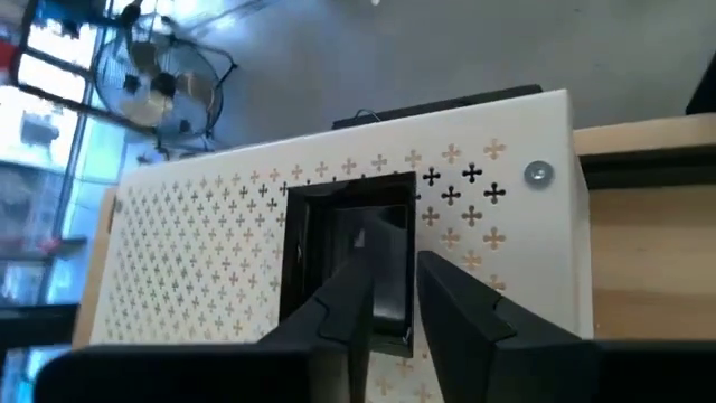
gripper tip distance to the small square glossy black plate located at <335, 242> (centimetres): 4.6
